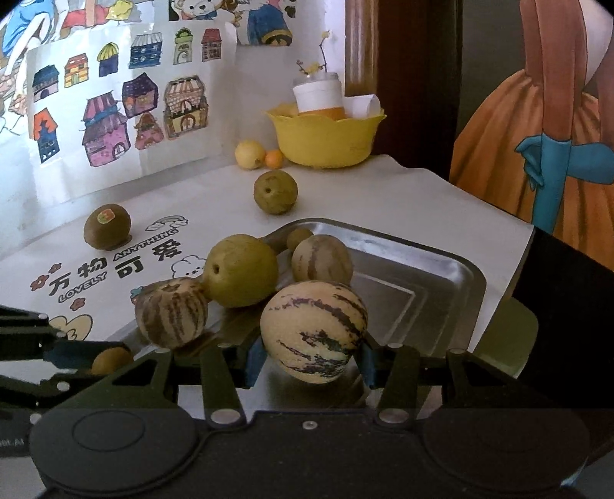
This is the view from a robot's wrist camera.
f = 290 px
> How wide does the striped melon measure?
around 4.3 centimetres
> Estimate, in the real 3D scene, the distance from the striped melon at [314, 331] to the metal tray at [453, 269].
around 16.7 centimetres
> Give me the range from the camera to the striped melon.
around 11.2 centimetres
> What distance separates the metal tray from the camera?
around 22.4 centimetres
